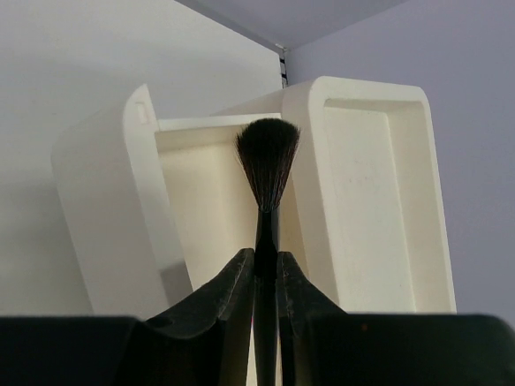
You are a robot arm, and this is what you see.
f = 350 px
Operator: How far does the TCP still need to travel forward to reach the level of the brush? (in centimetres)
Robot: 1.9cm.
